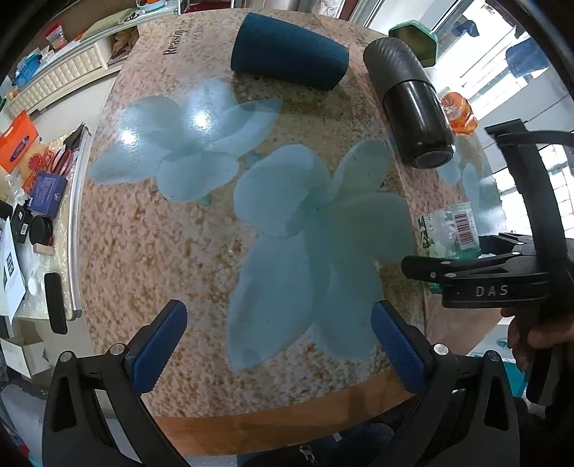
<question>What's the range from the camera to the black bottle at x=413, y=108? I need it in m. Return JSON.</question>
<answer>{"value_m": 0.172}</answer>
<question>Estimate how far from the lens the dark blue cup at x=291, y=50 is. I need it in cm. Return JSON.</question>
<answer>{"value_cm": 16.0}</answer>
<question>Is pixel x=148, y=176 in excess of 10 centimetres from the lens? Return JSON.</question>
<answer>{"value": true}</answer>
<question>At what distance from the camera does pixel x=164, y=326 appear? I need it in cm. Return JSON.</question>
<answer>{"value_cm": 8.3}</answer>
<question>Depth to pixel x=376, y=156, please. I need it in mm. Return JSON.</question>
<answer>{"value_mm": 211}</answer>
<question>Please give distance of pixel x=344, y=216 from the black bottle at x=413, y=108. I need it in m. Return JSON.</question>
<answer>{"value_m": 0.145}</answer>
